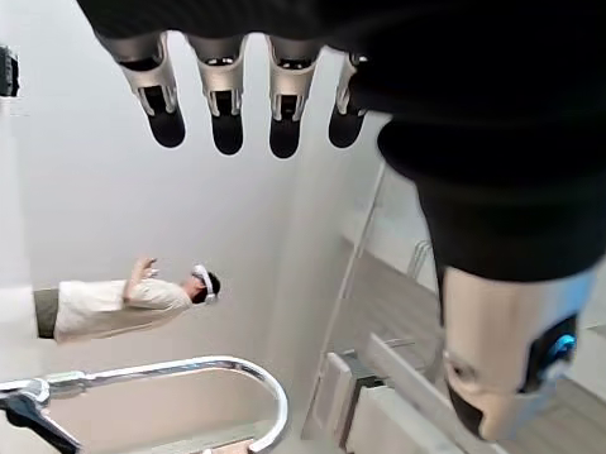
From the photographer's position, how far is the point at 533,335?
6.7cm

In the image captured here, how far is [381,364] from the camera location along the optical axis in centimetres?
254.5

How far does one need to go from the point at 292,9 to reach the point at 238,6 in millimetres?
10

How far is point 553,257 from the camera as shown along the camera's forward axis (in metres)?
0.059

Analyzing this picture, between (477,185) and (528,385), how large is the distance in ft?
0.154

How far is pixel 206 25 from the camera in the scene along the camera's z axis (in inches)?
3.01

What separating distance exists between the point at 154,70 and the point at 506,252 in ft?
0.346

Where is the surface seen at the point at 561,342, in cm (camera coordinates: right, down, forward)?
(4.5, 2.0, 7.1)

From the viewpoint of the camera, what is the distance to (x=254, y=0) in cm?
6.6

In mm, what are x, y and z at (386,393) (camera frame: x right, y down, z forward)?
(509, 1025, 2371)

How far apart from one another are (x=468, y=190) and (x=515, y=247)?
0.011 m

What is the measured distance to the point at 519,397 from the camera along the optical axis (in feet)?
0.269

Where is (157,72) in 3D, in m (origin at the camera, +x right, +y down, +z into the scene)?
(-0.044, -0.046, 0.121)

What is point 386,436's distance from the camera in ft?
7.481

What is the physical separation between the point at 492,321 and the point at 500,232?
0.019 metres

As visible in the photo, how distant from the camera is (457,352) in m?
0.086

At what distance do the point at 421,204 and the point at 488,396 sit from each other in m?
0.046

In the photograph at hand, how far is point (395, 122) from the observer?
2.52 inches
